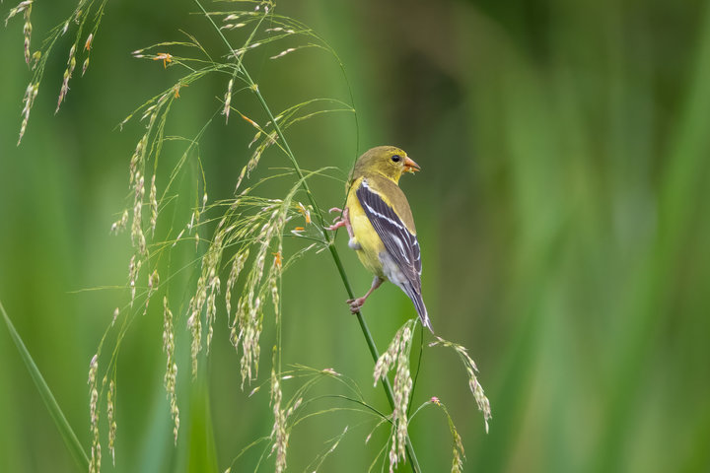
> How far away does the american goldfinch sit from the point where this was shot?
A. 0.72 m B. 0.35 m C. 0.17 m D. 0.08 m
A
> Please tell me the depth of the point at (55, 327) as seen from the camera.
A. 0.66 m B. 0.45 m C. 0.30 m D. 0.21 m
A
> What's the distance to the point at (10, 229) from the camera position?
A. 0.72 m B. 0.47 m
A
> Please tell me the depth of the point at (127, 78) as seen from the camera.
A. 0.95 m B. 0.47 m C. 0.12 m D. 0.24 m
A
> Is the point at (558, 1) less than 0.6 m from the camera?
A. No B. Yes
A
